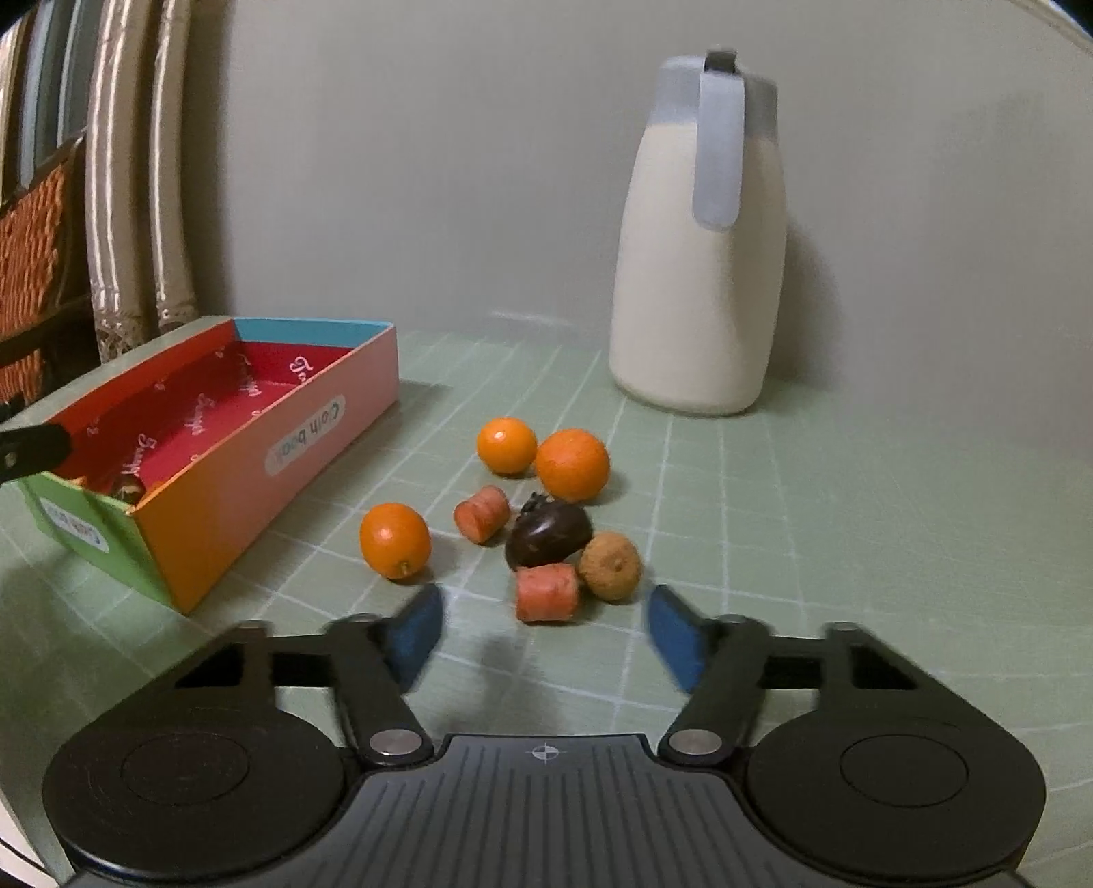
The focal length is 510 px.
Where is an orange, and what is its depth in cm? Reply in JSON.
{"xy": [571, 460], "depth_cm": 25.7}
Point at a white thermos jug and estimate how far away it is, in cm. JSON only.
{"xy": [703, 220], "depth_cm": 25.7}
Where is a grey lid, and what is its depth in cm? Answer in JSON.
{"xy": [677, 81], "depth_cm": 26.6}
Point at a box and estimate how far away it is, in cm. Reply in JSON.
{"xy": [191, 399], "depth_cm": 33.2}
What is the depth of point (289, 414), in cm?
23.9
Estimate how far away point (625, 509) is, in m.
0.269
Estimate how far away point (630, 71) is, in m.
0.377
